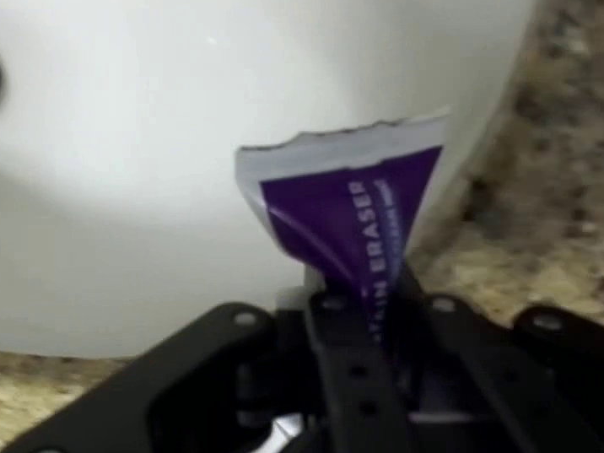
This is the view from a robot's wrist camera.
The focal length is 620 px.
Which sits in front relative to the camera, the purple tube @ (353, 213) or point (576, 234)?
The purple tube @ (353, 213) is the nearer one.
